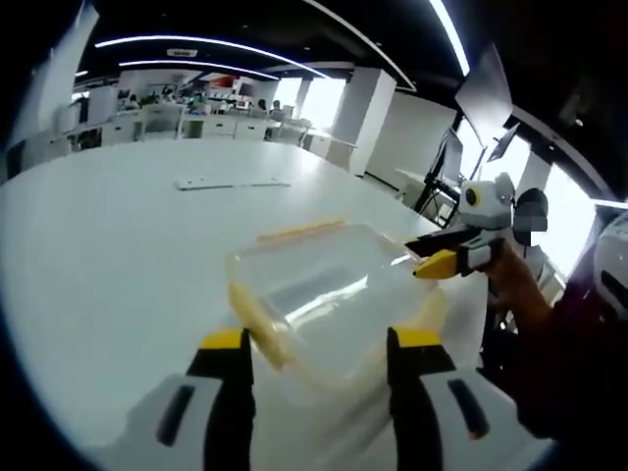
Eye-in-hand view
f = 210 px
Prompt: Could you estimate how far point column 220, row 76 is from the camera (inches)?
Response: 186.6in or so.

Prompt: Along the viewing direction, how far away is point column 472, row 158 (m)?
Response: About 3.256m from the camera.

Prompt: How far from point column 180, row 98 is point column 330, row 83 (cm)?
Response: Best guess: 452.8cm.

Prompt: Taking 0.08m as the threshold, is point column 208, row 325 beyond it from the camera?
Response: yes

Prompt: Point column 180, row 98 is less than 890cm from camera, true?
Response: yes

